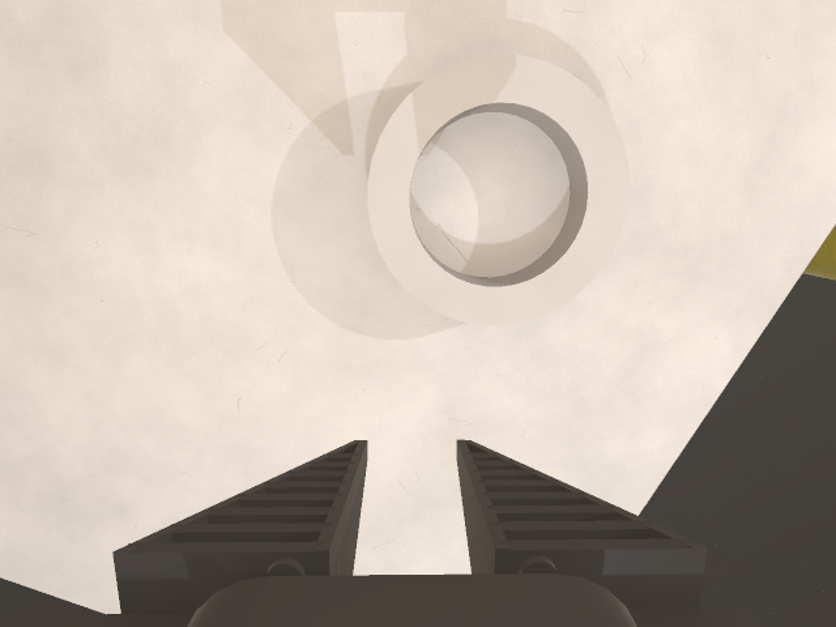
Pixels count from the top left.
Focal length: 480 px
Does the roll of tape at (580, 153) lie left or right of the jaws? Answer in a sentence.
Compared with the jaws, the roll of tape at (580, 153) is off to the right.
Does the surface at (652, 176) lie left or right of the jaws? Answer in a sentence.
Compared with the jaws, the surface at (652, 176) is off to the right.
Does the surface at (105, 325) lie left or right of the jaws? Answer in a sentence.
Compared with the jaws, the surface at (105, 325) is off to the left.
Does the surface at (832, 200) lie left or right of the jaws? Answer in a sentence.
Compared with the jaws, the surface at (832, 200) is off to the right.
Would a 5 centimeters advance of the TCP along its approach vector fall short of the roll of tape at (580, 153)?
yes
up/down in my cam frame to face the roll of tape at (580, 153)
Answer in a sentence.
In image space, the end effector points at the roll of tape at (580, 153) after moving up.
What is the projected distance from the fingertips to the surface at (105, 325) along the approach direction? Answer in a sentence.
For the fingertips to be even with the surface at (105, 325), the arm must advance 11 centimeters.
